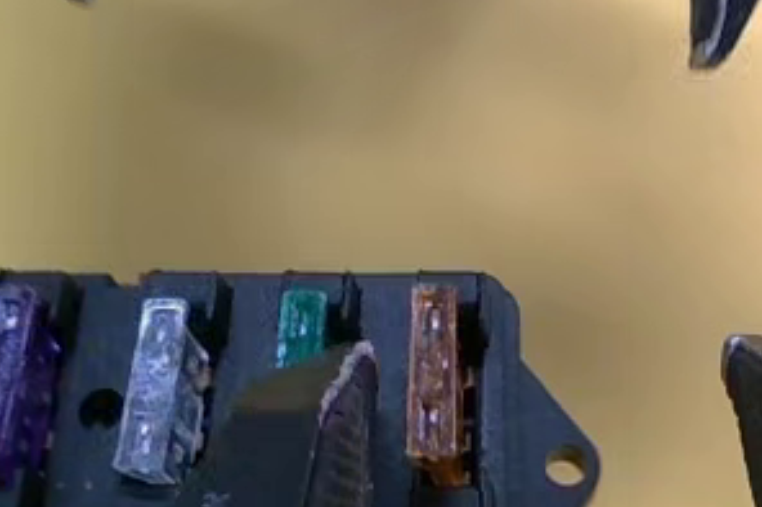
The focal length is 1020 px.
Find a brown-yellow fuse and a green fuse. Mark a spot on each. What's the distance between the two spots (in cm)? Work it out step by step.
Brown-yellow fuse: at (438, 428), depth: about 10.5 cm
Green fuse: at (299, 322), depth: about 11.4 cm
Gap across the image: about 1.9 cm
Depth gap = 11.4 - 10.5 = 0.9 cm
Total distance = sqrt(gap across the image^2 + depth gap^2) = sqrt(1.9^2 + 0.9^2) = 2.1 cm
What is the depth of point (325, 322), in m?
0.115
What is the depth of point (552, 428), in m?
0.132
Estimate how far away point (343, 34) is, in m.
0.174
